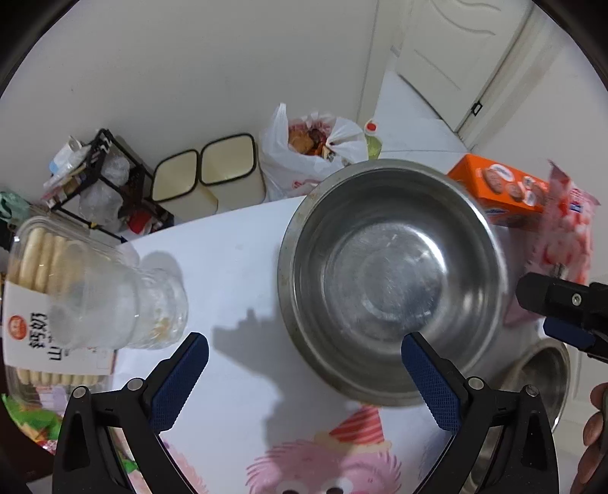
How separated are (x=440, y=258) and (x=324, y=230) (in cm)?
11.6

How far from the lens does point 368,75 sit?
54.9 cm

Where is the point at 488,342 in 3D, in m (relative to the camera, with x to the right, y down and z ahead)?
(0.142, 0.058, 0.133)

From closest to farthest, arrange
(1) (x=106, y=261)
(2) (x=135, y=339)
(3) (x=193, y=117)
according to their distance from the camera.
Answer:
(1) (x=106, y=261) → (2) (x=135, y=339) → (3) (x=193, y=117)

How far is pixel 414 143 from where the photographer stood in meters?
1.018

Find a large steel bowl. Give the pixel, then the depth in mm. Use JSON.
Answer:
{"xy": [391, 281], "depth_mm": 196}

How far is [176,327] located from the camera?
18.5 cm

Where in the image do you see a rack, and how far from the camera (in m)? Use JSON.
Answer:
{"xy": [116, 187], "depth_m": 0.536}

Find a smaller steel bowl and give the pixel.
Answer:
(547, 376)

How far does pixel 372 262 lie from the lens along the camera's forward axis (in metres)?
0.199

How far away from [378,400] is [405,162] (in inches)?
6.98

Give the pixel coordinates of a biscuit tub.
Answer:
(42, 266)

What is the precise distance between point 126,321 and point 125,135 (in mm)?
819

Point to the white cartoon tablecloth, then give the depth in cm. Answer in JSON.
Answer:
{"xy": [236, 274], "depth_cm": 20.3}

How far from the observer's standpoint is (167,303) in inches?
6.79

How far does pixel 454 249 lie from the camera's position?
0.591 ft

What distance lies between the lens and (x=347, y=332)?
18.5cm

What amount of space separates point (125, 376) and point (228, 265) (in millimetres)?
186

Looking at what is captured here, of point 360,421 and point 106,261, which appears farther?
point 360,421

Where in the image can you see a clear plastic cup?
(114, 304)

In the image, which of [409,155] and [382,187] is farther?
[409,155]

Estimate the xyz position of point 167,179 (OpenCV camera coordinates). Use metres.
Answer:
(-0.534, -0.337, 0.745)

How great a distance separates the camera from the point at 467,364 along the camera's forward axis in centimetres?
13.3
